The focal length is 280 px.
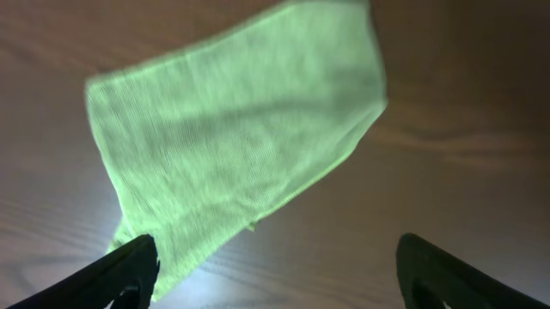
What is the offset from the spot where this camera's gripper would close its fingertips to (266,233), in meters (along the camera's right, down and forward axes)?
(-0.006, 0.048, 0.191)

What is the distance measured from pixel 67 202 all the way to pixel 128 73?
14.8 centimetres

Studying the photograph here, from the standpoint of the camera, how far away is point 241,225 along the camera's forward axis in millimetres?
284

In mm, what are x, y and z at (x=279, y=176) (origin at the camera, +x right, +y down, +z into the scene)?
(7, 22, 266)

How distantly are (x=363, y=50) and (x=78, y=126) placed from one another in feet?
0.950

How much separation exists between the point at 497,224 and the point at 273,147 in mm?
241

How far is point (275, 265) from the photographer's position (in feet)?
0.950

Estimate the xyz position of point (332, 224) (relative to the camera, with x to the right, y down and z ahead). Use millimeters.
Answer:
(61, 73, 283)

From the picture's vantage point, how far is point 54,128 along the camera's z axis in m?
0.276

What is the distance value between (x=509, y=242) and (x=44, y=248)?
48.2cm

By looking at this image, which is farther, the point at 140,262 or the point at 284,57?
the point at 284,57

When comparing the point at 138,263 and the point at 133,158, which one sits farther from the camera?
the point at 133,158

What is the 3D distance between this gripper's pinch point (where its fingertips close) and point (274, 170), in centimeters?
17.6

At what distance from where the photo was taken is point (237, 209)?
0.281 metres

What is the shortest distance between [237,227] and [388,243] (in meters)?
0.156

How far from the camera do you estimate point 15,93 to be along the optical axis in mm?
273

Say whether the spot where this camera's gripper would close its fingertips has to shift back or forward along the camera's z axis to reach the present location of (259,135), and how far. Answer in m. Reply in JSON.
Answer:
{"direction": "forward", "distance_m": 0.179}

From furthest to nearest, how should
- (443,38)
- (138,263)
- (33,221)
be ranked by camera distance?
(33,221)
(443,38)
(138,263)

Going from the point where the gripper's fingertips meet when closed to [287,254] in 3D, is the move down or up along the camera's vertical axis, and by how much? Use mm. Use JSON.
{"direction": "down", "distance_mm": 70}

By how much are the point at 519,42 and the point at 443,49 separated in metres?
0.072

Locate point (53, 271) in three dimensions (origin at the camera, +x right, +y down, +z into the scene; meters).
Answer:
(-0.232, 0.126, 0.292)

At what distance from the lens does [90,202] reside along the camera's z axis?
28.4cm

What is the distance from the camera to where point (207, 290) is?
11.54 inches

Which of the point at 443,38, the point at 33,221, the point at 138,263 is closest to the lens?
the point at 138,263

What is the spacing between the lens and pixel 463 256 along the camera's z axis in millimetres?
285

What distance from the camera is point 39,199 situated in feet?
0.932
